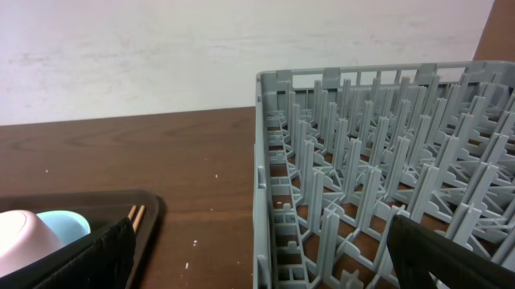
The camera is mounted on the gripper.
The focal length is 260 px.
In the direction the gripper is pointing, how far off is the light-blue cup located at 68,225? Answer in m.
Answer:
Approx. 0.137 m.
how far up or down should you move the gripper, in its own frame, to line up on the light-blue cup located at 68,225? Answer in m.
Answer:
You'd move 0.119 m down.
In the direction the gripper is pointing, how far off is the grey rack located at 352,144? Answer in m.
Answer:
Approx. 0.198 m.
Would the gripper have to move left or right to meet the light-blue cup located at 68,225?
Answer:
My answer: left.
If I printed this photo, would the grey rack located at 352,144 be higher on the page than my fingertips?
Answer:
Yes.
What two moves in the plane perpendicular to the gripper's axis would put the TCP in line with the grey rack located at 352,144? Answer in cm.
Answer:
You'd move 11.0 cm to the right and 5.3 cm down.
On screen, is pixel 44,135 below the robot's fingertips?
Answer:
No.
